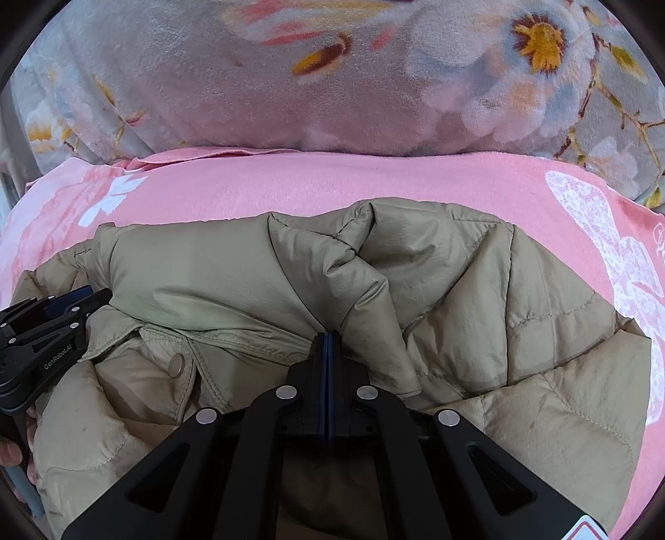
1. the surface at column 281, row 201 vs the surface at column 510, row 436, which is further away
the surface at column 281, row 201
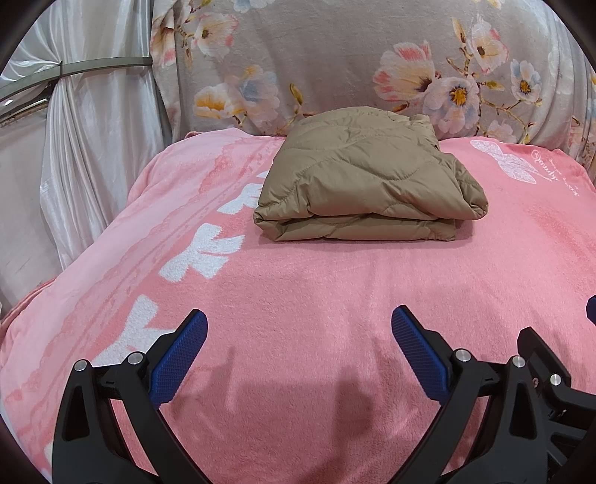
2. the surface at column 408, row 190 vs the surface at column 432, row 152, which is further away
the surface at column 432, row 152
